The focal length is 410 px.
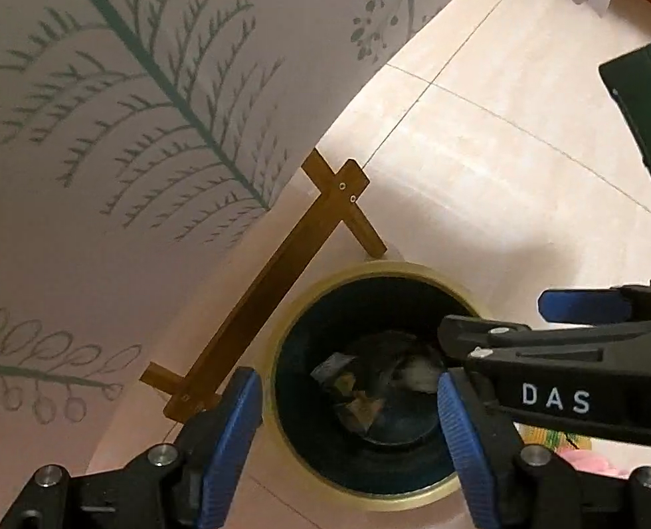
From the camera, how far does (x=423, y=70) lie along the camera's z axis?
0.795 meters

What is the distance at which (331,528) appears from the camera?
0.547m

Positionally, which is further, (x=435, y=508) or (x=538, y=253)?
(x=538, y=253)

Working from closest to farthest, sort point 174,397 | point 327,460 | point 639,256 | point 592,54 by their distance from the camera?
point 327,460, point 174,397, point 639,256, point 592,54

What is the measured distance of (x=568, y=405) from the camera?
8.0cm

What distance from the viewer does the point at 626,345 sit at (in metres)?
0.077

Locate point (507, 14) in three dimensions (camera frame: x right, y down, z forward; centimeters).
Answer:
(44.9, -64.0, 82.4)

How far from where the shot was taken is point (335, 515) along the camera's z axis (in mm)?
553

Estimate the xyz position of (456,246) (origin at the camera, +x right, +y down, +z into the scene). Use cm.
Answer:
(21.6, -3.1, 65.7)

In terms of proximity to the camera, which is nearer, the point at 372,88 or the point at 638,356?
the point at 638,356

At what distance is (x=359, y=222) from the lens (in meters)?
0.594

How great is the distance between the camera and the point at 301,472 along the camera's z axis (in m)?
0.348

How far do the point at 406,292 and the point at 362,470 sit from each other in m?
0.207

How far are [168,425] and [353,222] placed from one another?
47.8cm

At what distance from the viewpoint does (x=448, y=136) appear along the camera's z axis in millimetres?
730

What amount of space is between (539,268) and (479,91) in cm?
39.3

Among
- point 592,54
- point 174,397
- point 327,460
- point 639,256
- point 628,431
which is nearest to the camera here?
point 628,431

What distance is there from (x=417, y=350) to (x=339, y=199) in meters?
0.226

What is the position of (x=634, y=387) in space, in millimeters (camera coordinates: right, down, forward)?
(64, 26, 65)

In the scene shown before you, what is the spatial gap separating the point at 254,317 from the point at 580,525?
0.482 meters

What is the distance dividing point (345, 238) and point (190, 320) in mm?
319

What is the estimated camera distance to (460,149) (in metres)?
0.716

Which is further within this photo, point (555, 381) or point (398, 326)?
point (398, 326)
